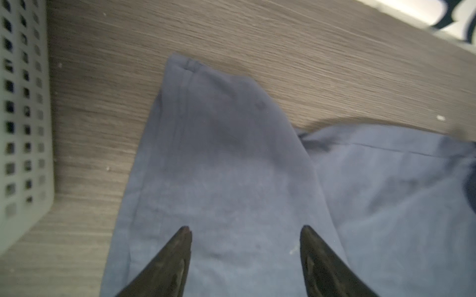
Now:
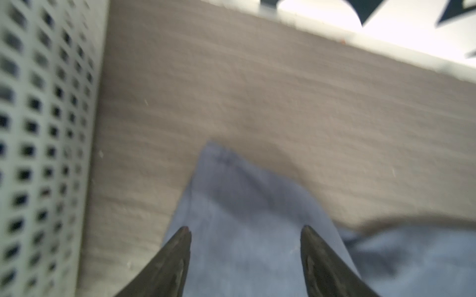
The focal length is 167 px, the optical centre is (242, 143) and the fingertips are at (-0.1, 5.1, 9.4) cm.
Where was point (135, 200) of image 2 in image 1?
[105, 110]
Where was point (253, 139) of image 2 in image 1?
[217, 54]
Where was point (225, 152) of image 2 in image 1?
[191, 64]
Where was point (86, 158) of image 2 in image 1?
[45, 70]
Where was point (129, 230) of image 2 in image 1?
[103, 137]
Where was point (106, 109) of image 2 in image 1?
[59, 17]
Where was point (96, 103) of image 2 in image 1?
[45, 12]
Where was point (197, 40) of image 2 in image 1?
out of view
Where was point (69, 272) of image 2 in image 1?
[45, 179]
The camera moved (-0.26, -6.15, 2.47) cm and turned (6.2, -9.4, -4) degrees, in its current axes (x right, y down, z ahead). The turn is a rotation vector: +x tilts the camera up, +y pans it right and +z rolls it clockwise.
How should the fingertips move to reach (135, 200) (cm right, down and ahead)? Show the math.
In image 1: (105, 110)
Lens distortion: small
Without the rotation = (105, 110) rotated by (-6.2, 9.4, 4) degrees = (149, 124)
Parallax in y = 124 - 200 = -76 px
Pixels from centre = 124 - 143 = -19 px
Depth = (focal length · move down - pixels from centre · move ahead) / parallax = (167 · (-6.15) - (-19) · 2.47) / (-76) = (-1027.05 - (-46.93)) / (-76) = -980.12 / (-76) = 12.9 cm
Right of the camera ≈ -8.3 cm
Down from the camera ≈ 4.2 cm
Offset = (right, down, depth) - fingertips = (-8.3, 4.2, 12.9) - (-0.1, 5.1, 9.4) = (-8.2, -0.9, 3.5) cm
Between the fingers? no
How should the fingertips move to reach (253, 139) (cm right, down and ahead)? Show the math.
In image 1: (217, 54)
Lens distortion: small, but non-square pixels can throw off triangulation
Depth by eye ≈ 15.1 cm
Right of the camera = (x - centre x) · depth / focal length = (253 - 242) · 15.1 / 167 = 1.0 cm
Down from the camera = (y - centre y) · depth / focal length = (139 - 143) · 15.1 / 167 = -0.4 cm
Offset = (right, down, depth) - fingertips = (1.0, -0.4, 15.1) - (-0.1, 5.1, 9.4) = (1.1, -5.5, 5.7) cm
Between the fingers? no
